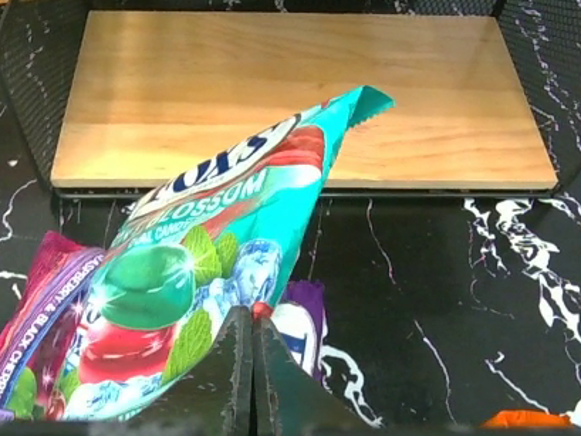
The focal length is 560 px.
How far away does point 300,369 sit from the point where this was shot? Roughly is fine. about 4 inches
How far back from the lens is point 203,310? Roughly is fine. about 6 inches
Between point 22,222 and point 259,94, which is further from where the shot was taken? point 259,94
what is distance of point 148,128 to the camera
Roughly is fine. about 13 inches
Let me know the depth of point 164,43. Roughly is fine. about 15 inches
